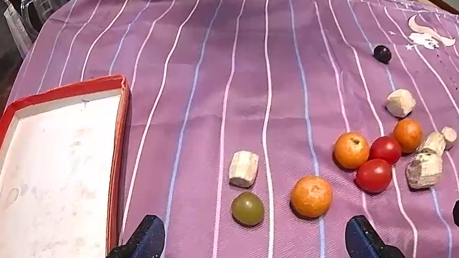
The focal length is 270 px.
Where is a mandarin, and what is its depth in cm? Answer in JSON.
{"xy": [311, 196], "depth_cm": 20.8}
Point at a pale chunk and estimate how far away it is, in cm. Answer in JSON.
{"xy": [244, 169], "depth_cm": 22.7}
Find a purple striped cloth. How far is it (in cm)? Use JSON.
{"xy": [212, 58], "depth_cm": 33.8}
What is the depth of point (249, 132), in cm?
27.0
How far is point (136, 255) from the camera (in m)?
0.087
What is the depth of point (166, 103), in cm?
29.5
